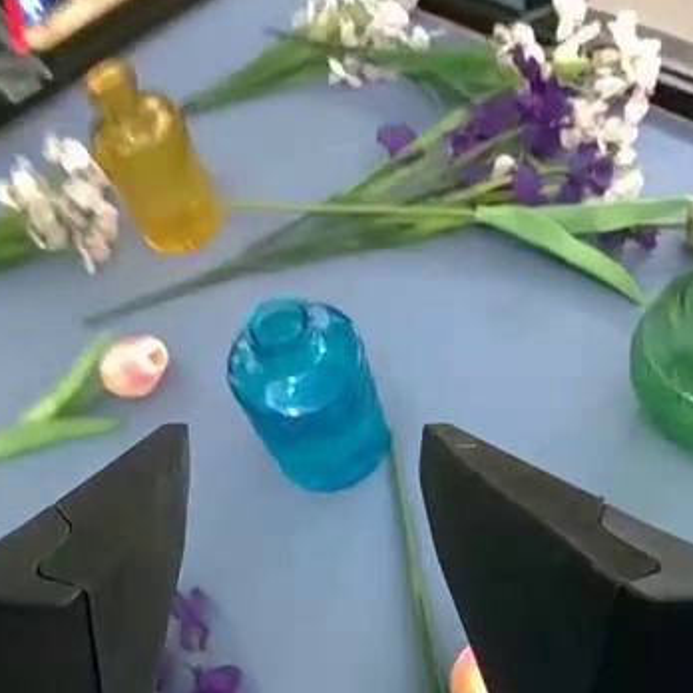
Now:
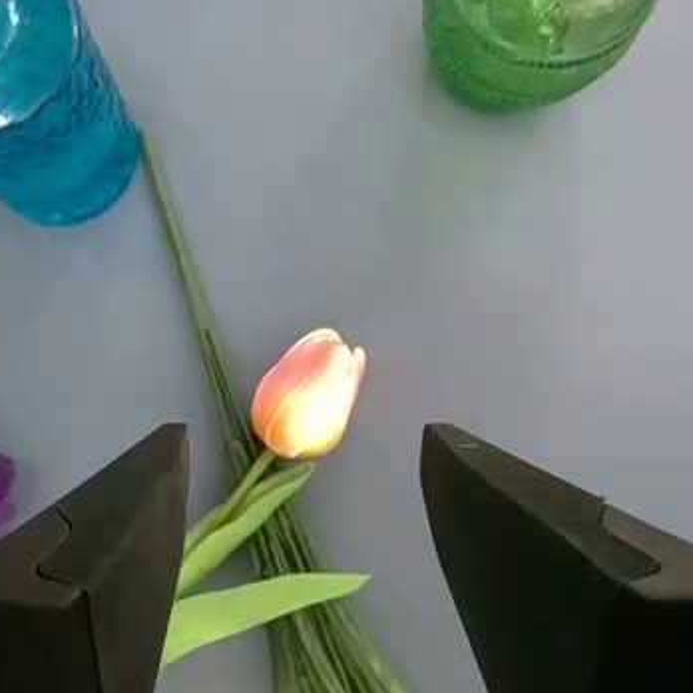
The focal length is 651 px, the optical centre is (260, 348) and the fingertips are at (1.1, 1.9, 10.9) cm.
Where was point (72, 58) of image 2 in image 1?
[353, 377]
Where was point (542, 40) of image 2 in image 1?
out of view
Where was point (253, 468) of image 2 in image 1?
out of view
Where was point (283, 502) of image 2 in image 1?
out of view
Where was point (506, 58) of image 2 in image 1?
out of view
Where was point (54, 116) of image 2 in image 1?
[335, 413]
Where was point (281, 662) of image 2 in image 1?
out of view
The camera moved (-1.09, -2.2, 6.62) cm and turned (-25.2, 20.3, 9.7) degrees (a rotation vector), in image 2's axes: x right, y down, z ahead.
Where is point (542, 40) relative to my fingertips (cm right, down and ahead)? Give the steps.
In image 1: out of view, so can't triangulate
Depth by eye ≈ 19.8 cm
Right of the camera ≈ 8.7 cm
Down from the camera ≈ -9.5 cm
Offset = (right, down, depth) − fingertips = (8.7, -9.5, 19.8) − (1.1, 1.9, 10.9) = (7.6, -11.4, 8.9) cm
Is that point where the fingertips would close? no
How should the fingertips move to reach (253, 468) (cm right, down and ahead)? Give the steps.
In image 1: out of view, so can't triangulate
Depth by eye ≈ 23.6 cm
Right of the camera = (x − centre x) × depth / focal length = (253 − 260) × 23.6 / 651 = -0.3 cm
Down from the camera = (y − centre y) × depth / focal length = (468 − 348) × 23.6 / 651 = 4.4 cm
Offset = (right, down, depth) − fingertips = (-0.3, 4.4, 23.6) − (1.1, 1.9, 10.9) = (-1.4, 2.5, 12.7) cm
Is that point where the fingertips would close? no
